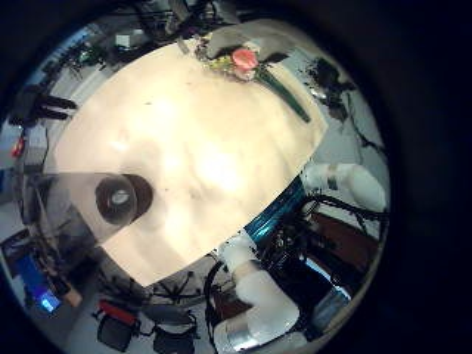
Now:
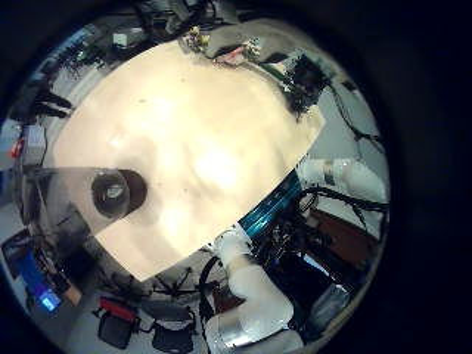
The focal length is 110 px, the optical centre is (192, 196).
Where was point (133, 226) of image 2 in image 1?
[137, 231]
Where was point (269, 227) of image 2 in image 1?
[273, 232]
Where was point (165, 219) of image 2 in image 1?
[171, 224]
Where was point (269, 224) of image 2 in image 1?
[273, 230]
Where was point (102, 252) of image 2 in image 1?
[103, 256]
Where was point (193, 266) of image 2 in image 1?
[195, 270]
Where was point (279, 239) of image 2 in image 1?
[282, 244]
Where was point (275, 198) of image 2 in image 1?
[279, 203]
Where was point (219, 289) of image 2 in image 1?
[220, 292]
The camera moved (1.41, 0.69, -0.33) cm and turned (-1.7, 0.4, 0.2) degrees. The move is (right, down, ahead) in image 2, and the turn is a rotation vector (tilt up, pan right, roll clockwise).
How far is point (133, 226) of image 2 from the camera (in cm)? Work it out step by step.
Match in image 1: (137, 231)
Lens distortion: too large to triangulate
Depth by eye: about 31.3 cm
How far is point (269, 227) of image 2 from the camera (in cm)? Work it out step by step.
Match in image 1: (273, 232)
Lens distortion: too large to triangulate
Depth by eye: about 39.0 cm
